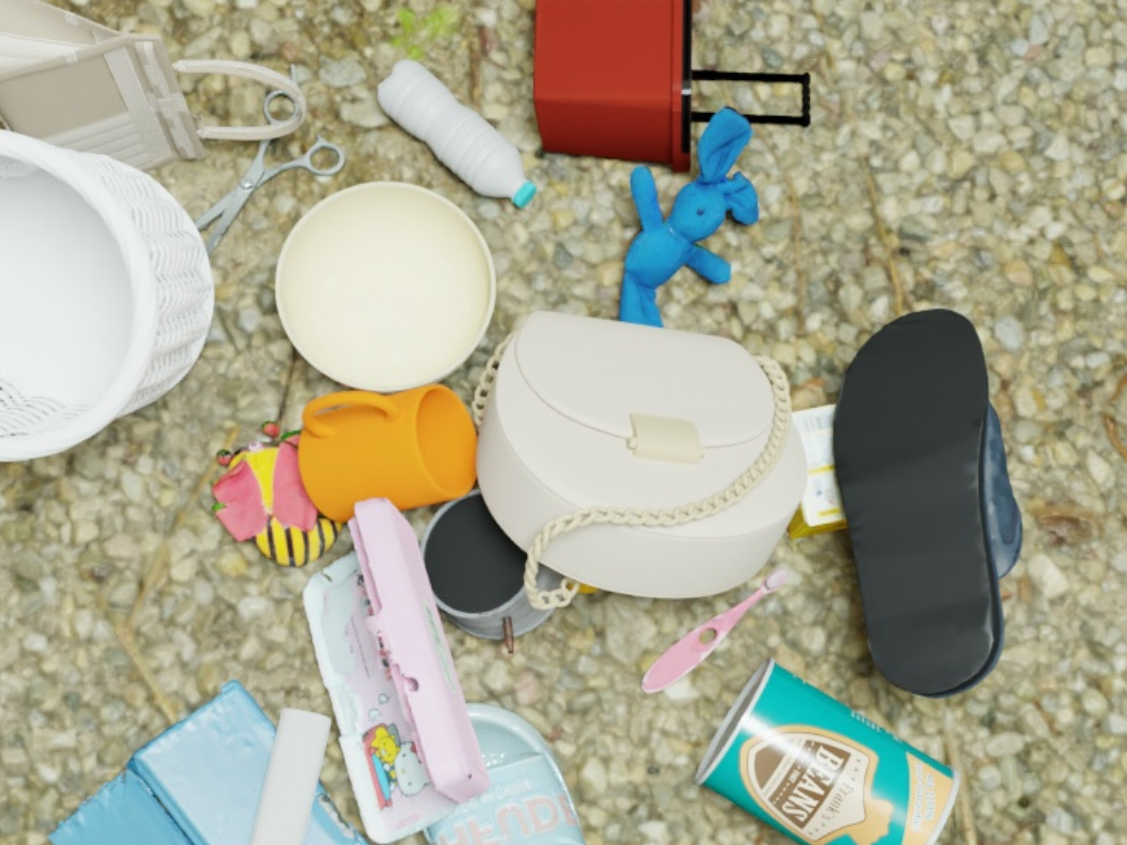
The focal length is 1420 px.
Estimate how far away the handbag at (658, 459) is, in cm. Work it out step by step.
Edges: (475, 466), (806, 466)
True span parallel to the image plane ≈ 22.0 cm
Span in the image = 806 - 475 = 331 px
Depth = focal length × true span / span in the image = 1420 × 22.0 / 331 = 94.4 cm
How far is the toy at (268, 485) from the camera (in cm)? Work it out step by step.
Edges: (262, 427), (321, 556)
True span parallel to the image plane ≈ 9.9 cm
Span in the image = √((321 - 262)² + (556 - 427)²) = 142 px
Depth = focal length × true span / span in the image = 1420 × 9.9 / 142 = 99.0 cm
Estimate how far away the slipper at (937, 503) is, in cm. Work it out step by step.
Edges: (895, 319), (964, 690)
True span parallel to the image plane ≈ 25.0 cm
Span in the image = √((964 - 895)² + (690 - 319)²) = 377 px
Depth = focal length × true span / span in the image = 1420 × 25.0 / 377 = 94.2 cm
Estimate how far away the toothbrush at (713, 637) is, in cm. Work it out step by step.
Edges: (643, 690), (787, 570)
True span parallel to the image plane ≈ 13.3 cm
Span in the image = √((787 - 643)² + (690 - 570)²) = 187 px
Depth = focal length × true span / span in the image = 1420 × 13.3 / 187 = 101.0 cm
